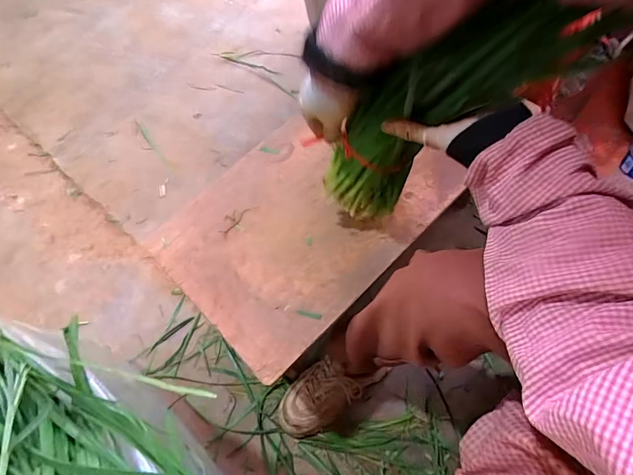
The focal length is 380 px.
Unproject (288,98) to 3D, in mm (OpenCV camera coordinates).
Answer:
(-75, -375, 1010)

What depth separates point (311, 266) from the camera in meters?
0.516

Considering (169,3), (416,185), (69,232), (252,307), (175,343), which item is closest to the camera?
(252,307)

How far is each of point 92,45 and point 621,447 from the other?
4.761 ft

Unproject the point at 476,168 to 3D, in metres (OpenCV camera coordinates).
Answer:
(0.141, -0.061, 0.335)

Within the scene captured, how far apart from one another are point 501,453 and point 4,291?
0.934 m

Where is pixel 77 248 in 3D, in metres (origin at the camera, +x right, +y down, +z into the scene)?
(-0.556, 0.027, 0.866)

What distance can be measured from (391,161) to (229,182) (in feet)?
0.879

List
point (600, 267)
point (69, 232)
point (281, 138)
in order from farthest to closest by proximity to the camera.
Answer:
point (69, 232) > point (281, 138) > point (600, 267)

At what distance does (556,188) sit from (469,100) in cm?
11.9

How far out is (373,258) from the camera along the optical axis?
51.3cm

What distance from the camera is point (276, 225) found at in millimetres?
554

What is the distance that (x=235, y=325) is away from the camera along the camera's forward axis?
49.2cm

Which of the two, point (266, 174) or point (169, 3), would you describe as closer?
point (266, 174)

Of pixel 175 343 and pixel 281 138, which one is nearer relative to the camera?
pixel 281 138

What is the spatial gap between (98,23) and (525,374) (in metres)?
1.464

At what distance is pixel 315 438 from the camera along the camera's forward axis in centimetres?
66.8

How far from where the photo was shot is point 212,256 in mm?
538

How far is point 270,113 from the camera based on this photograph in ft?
3.257

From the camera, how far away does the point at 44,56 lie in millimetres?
1148

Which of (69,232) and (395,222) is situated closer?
(395,222)

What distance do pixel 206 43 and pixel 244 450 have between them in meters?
1.062

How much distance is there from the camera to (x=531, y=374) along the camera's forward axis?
0.920ft
